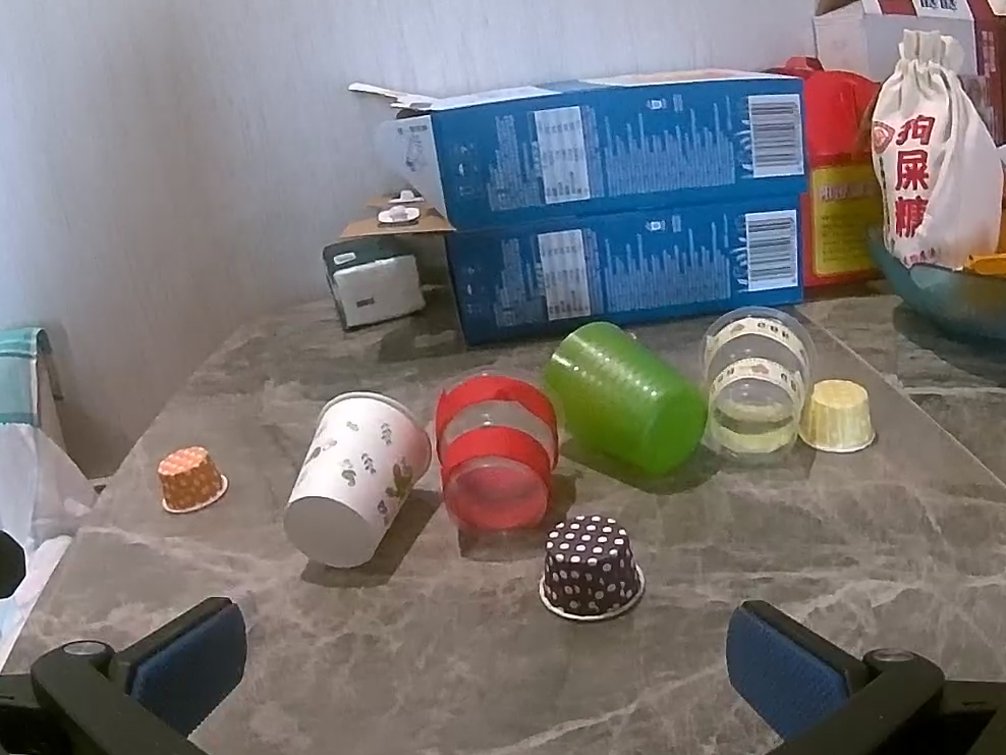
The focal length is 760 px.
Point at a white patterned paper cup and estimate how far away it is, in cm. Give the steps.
Pixel: (370, 447)
Edge pixels: (327, 566), (390, 399)
Apparent size = sqrt((390 - 327)^2 + (566 - 399)^2) = 178 px
Physical size: about 10.0 cm
Depth = focal length * physical size / apparent size = 760 * 10.0 / 178 = 42.7 cm
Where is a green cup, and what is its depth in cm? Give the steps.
Pixel: (624, 401)
Edge pixels: (555, 351), (692, 453)
Apparent size = sqrt((692 - 555)^2 + (453 - 351)^2) = 171 px
Physical size: about 10.0 cm
Depth = focal length * physical size / apparent size = 760 * 10.0 / 171 = 44.4 cm
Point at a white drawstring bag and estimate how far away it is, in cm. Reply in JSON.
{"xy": [941, 171], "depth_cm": 45.7}
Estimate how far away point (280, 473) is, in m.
0.512
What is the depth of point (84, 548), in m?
0.458
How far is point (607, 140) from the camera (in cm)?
57.4
